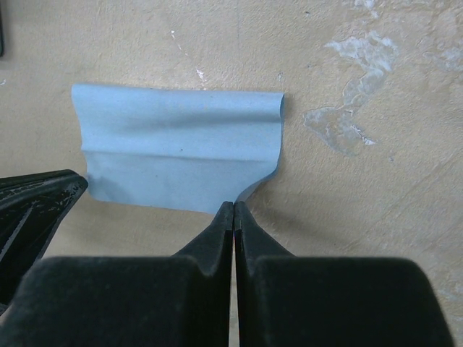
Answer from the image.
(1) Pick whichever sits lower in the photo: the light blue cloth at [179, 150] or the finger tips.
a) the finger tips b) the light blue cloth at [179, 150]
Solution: a
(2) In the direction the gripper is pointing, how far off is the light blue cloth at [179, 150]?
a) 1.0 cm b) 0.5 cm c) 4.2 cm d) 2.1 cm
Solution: c
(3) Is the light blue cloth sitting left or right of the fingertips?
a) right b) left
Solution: b
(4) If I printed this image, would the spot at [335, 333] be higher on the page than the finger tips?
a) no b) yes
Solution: a
